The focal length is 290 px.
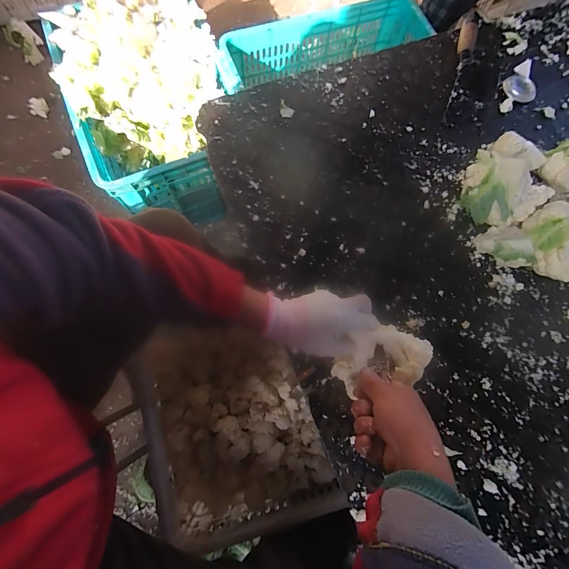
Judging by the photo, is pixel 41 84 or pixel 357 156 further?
pixel 41 84

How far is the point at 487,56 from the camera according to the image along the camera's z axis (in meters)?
0.601

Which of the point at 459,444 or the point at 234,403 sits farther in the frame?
the point at 234,403

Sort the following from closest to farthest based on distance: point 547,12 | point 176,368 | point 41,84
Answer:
1. point 176,368
2. point 547,12
3. point 41,84

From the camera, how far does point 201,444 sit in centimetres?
53.3

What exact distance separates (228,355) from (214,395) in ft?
0.250

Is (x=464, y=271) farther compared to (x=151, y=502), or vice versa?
(x=151, y=502)

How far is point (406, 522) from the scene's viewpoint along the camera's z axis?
20.3 cm

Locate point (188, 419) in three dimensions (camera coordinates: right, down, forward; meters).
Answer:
(-0.178, 0.250, 0.547)

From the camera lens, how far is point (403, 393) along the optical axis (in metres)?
0.288

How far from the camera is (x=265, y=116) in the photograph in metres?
0.551

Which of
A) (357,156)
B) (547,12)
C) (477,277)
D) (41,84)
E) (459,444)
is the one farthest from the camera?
(41,84)

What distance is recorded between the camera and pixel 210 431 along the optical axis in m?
0.533

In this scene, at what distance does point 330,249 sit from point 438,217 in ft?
0.645

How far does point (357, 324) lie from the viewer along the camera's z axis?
37.6 centimetres

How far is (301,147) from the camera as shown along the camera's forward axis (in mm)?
535

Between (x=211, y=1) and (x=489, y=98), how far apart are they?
1.146m

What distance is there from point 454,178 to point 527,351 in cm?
30.7

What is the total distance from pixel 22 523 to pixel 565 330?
2.130 ft

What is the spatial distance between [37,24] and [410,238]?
4.595ft

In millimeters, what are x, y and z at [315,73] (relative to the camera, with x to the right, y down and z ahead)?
(60, -413, 578)

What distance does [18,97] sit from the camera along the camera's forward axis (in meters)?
0.964

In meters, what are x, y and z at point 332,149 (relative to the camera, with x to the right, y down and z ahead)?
(0.087, -0.245, 0.533)
